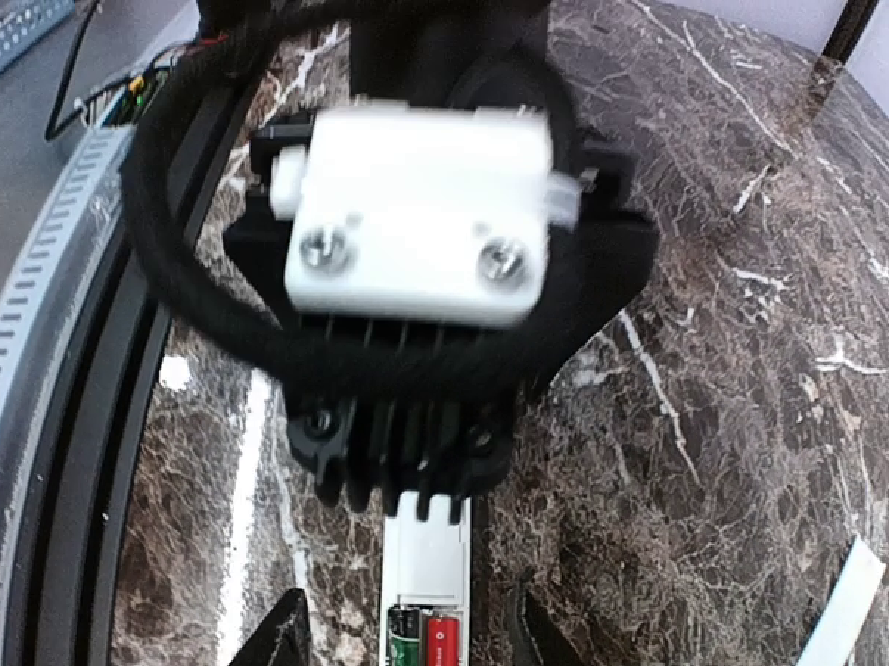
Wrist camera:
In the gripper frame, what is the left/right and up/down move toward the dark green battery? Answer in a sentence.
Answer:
To line the gripper up with the dark green battery, it should move 0.1 cm left and 5.2 cm down.
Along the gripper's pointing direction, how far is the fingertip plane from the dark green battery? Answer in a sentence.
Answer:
Measured along the approach axis, the fingertips are short of the dark green battery by 3.3 cm.
